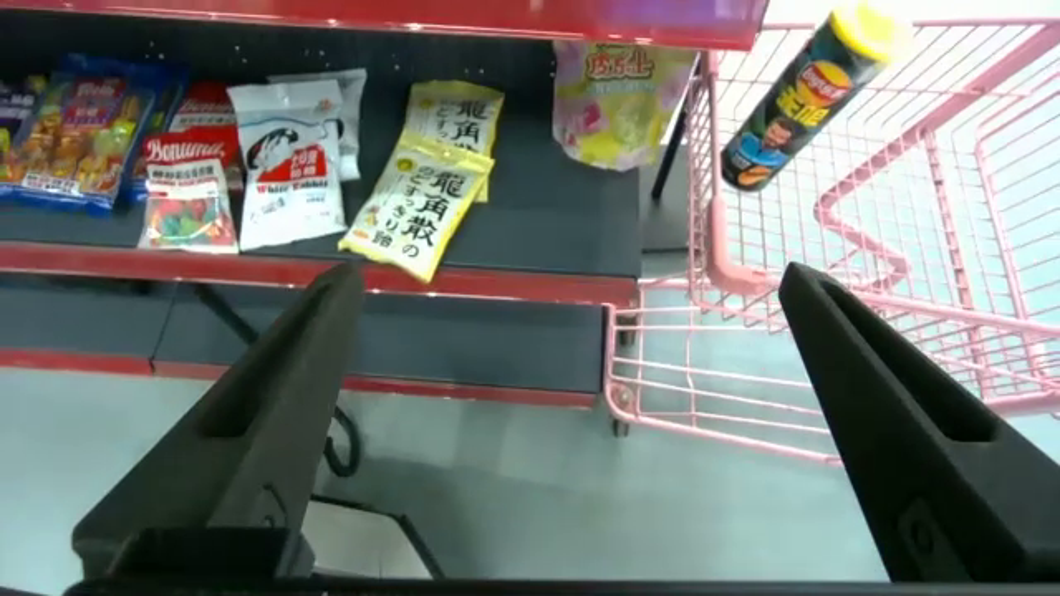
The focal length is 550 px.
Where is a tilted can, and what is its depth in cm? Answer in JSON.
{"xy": [795, 100], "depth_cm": 49.9}
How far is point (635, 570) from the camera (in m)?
1.024
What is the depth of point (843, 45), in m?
0.443
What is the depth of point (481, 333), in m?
1.053
